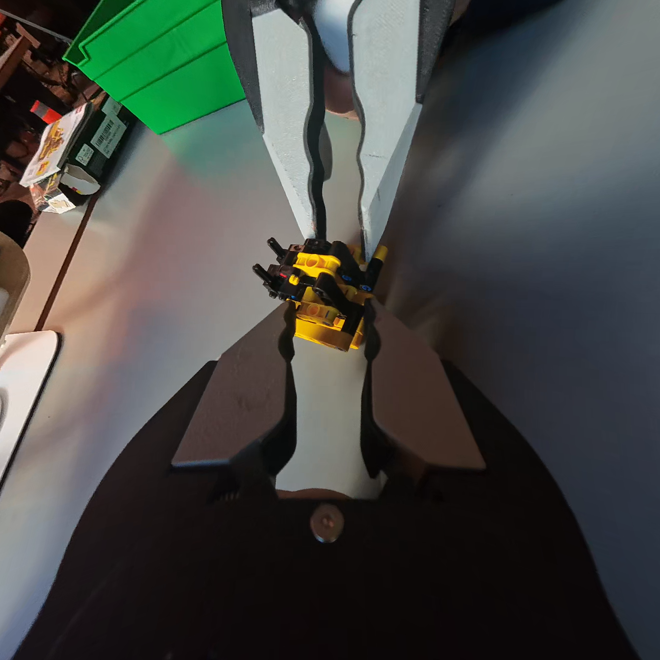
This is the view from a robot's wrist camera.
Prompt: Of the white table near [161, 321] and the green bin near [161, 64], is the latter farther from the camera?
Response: Yes.

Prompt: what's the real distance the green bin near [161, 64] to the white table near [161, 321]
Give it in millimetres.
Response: 282 mm.

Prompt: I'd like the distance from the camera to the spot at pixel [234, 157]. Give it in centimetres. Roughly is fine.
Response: 29 cm.

